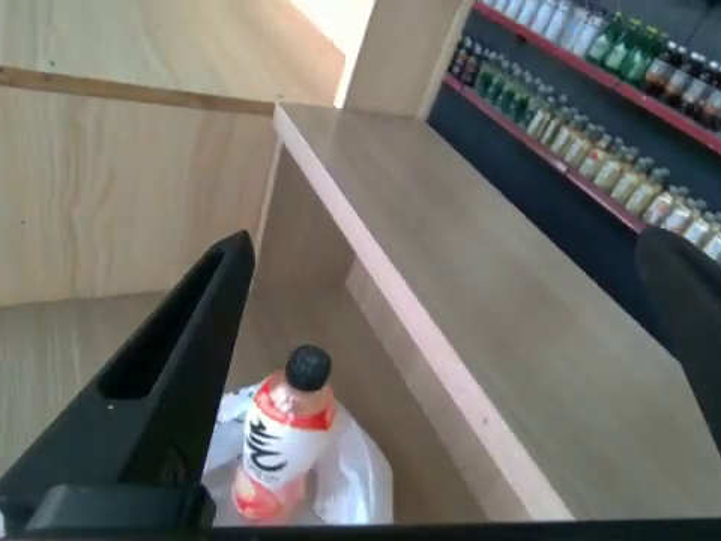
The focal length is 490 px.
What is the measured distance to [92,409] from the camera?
0.247 feet

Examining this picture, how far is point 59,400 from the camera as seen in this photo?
47.8cm

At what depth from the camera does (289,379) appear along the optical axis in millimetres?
383

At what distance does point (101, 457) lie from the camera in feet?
0.222

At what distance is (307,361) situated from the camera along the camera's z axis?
38.0 cm

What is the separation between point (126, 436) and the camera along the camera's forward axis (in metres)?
0.071

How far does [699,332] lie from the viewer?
0.092 meters
